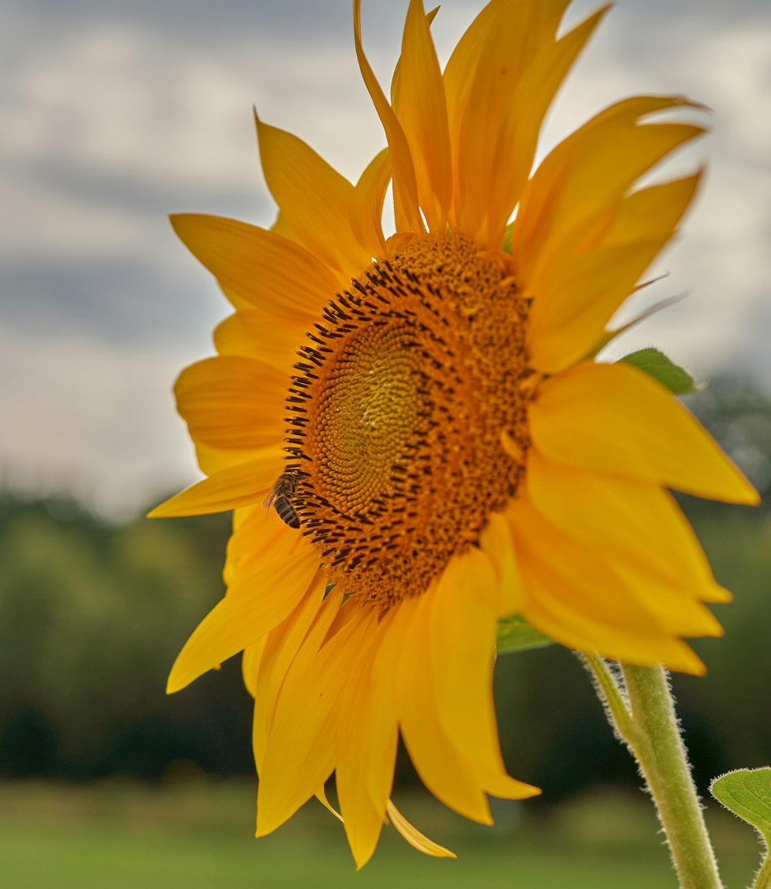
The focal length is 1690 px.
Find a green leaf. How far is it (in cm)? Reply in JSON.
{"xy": [664, 371], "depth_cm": 39.5}
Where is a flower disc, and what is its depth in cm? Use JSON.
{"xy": [410, 414], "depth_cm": 42.2}
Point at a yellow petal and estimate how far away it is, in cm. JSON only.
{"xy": [362, 752], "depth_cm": 41.2}
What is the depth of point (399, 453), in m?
0.42
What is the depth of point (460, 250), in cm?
42.5
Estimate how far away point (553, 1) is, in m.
0.41
